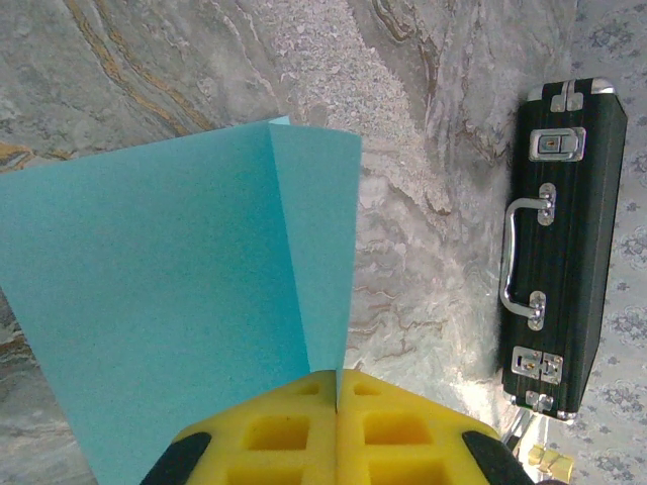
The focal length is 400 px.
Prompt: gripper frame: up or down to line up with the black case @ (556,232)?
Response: down

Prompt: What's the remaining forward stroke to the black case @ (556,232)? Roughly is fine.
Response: 24 cm

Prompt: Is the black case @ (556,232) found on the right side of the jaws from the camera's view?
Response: yes

